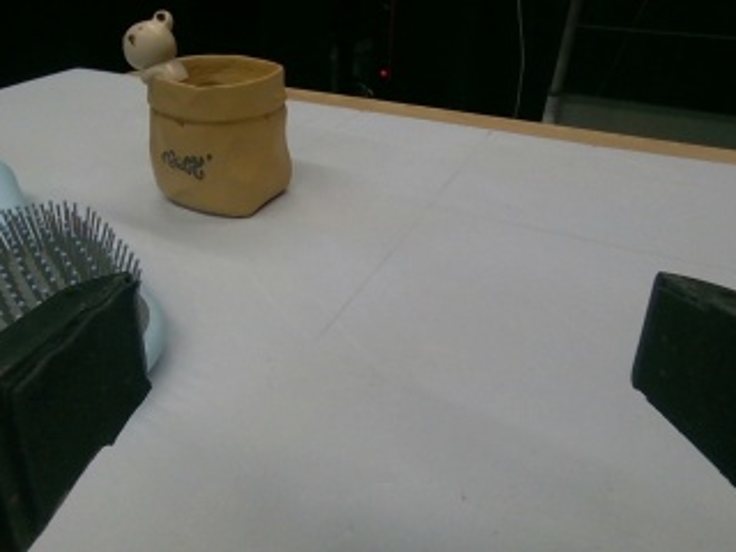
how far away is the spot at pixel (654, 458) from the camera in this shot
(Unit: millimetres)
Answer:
163
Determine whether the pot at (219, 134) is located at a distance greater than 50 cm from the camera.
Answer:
No
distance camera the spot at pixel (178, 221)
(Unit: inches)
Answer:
11
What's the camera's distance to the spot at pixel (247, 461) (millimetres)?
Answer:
161
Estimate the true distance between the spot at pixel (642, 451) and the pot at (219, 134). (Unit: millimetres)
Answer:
235
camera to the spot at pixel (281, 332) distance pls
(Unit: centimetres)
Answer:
21
